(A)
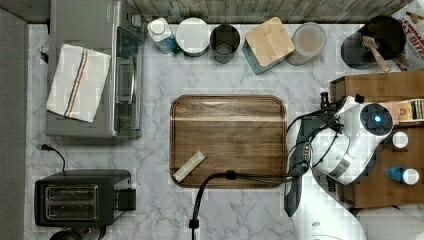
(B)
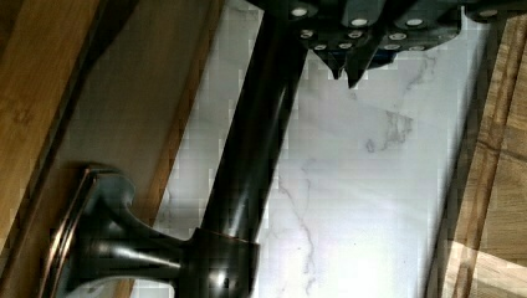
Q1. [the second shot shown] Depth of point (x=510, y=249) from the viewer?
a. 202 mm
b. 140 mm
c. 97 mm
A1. a.

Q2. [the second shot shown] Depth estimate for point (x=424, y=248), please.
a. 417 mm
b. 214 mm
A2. b.

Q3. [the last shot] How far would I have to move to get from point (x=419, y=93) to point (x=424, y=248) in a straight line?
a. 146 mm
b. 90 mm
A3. b.

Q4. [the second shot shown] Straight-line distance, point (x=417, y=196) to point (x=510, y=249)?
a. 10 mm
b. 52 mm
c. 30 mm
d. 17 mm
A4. b.

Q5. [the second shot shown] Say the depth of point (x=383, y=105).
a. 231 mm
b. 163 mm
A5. a.

